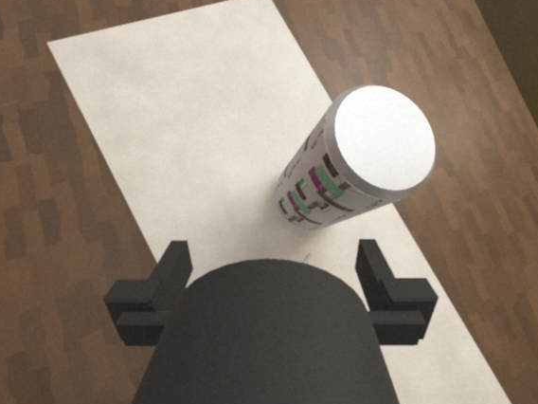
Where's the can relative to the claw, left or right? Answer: right
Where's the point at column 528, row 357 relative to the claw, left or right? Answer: right
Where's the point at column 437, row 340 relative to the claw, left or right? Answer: right
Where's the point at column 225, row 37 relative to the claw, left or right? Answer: left
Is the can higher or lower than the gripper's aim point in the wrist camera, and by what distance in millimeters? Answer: 48 mm up
